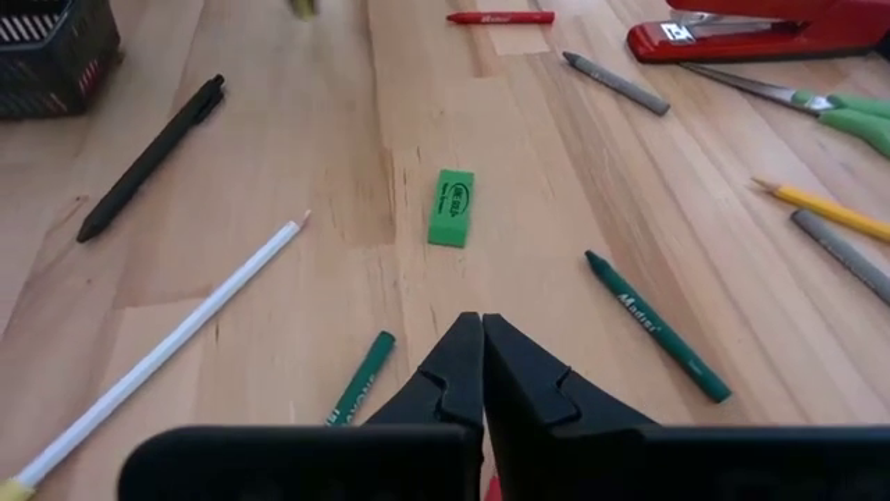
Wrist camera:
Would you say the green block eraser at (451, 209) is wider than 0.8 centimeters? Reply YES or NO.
YES
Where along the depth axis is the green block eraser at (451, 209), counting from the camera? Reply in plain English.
The range from the camera to the green block eraser at (451, 209) is 9.6 inches.
